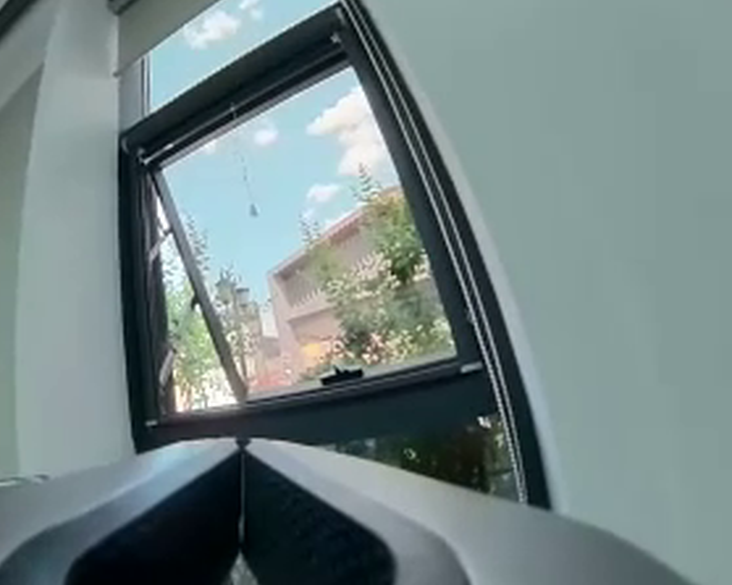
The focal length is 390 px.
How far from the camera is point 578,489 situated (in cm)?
33.4

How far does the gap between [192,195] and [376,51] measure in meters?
0.621

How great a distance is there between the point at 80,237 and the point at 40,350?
0.945ft

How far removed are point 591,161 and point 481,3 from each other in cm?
23.7

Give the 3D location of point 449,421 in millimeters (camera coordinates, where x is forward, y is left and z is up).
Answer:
(633, -135, -200)

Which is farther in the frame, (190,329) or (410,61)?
(190,329)

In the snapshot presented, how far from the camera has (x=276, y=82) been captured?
0.840m

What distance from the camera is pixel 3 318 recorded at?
2.793ft

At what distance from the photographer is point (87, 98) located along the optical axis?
0.819m

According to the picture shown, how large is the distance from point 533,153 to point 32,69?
1.771m

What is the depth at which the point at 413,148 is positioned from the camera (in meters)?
0.680

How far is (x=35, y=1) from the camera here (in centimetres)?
91.3

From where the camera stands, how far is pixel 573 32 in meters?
0.390

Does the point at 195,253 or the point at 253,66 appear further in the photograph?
the point at 195,253

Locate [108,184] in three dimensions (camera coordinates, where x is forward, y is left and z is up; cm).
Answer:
(83.8, 64.4, 27.4)

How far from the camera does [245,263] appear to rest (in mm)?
929

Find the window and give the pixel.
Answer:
(305, 242)

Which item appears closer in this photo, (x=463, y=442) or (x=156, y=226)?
(x=463, y=442)
